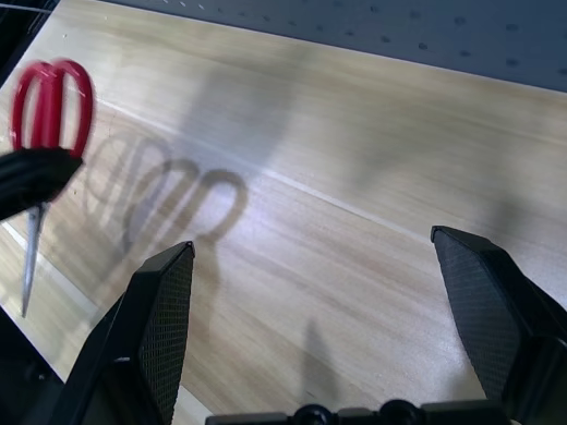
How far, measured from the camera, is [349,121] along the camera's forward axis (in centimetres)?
27.3

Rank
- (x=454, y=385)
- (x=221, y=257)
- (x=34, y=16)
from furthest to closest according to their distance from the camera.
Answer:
(x=34, y=16) → (x=221, y=257) → (x=454, y=385)

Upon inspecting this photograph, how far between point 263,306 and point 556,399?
0.188 metres

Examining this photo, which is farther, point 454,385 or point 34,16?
point 34,16

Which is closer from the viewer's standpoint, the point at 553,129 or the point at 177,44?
the point at 553,129

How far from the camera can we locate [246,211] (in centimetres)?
28.1

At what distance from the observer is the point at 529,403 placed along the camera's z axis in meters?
0.084

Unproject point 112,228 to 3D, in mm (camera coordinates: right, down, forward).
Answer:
(-128, 12, 324)

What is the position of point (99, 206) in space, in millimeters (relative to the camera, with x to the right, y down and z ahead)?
(-144, -5, 338)

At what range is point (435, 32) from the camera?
0.234m

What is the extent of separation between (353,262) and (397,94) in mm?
109

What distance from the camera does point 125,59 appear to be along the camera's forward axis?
387mm

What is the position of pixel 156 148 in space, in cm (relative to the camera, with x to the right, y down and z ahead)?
(-9.8, -4.9, 33.3)

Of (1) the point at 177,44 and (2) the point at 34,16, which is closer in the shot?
(1) the point at 177,44

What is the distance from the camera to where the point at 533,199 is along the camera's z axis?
214 mm

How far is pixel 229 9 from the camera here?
12.44 inches

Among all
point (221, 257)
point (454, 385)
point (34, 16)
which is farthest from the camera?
point (34, 16)

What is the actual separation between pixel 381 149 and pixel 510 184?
0.074 metres

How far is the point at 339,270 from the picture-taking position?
24.2 cm

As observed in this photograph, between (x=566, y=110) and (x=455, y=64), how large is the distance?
0.065m

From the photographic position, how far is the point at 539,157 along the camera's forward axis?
0.220m

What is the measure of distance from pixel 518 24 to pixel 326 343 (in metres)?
0.185

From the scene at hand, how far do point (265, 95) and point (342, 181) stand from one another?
0.094 meters
